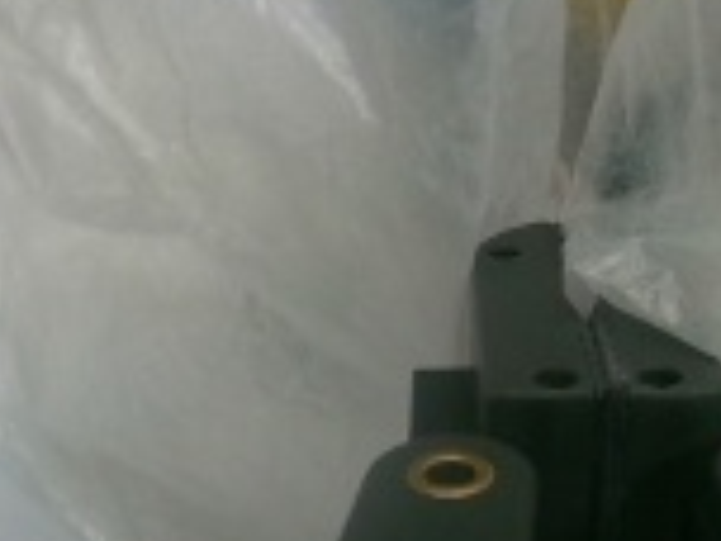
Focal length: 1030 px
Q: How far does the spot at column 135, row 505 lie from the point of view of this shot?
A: 13.5 centimeters
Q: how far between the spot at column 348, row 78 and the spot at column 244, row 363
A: 5.2 centimeters
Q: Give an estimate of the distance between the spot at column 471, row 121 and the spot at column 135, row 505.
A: 7.8 centimeters
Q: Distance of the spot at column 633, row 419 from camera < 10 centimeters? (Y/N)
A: Y
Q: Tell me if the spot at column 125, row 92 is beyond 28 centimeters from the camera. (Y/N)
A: N
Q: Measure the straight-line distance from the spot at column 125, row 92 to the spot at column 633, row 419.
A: 11.1 centimeters
